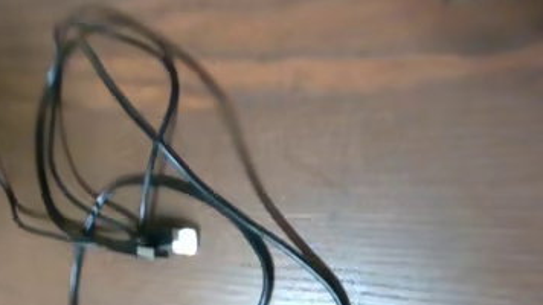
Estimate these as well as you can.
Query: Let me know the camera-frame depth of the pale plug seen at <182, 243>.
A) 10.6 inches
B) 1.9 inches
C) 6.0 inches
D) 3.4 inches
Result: A
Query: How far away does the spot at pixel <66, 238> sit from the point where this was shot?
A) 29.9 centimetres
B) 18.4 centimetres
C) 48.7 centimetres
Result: A
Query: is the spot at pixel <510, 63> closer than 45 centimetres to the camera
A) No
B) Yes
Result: B
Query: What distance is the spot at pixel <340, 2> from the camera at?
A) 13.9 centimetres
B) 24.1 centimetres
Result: B
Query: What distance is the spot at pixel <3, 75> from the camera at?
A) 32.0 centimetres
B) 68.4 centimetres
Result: A
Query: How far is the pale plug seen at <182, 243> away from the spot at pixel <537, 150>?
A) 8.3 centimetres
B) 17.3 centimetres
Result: B
